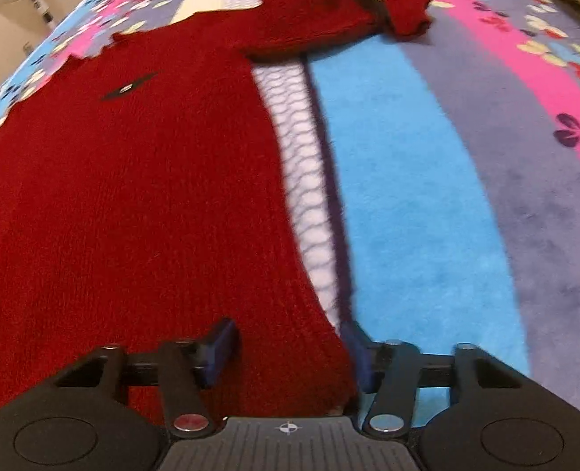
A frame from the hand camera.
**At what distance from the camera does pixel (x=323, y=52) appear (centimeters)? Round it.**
31 cm or so.

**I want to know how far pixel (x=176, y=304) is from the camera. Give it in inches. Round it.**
7 in.

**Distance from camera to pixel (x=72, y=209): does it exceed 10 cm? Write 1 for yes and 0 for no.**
1

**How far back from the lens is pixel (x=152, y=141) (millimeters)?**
Pixel (x=152, y=141) sits about 260 mm away.

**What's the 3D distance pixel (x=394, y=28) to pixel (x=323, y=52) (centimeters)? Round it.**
Somewhere around 8 cm.

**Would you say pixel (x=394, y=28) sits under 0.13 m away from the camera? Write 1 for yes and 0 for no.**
0

